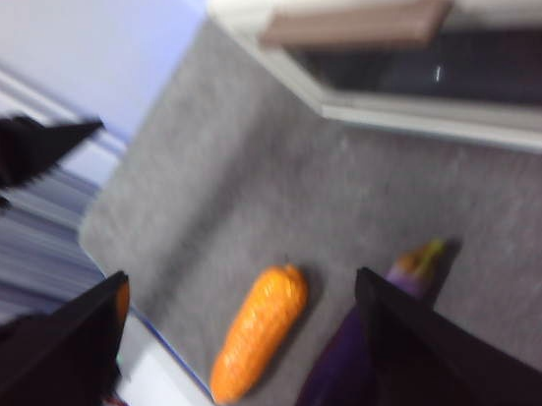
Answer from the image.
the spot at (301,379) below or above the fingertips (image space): Below
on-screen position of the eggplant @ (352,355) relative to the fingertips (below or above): Below
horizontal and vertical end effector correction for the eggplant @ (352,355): Right 8.1 cm / down 16.8 cm
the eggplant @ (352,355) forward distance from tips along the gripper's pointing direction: 15.3 cm
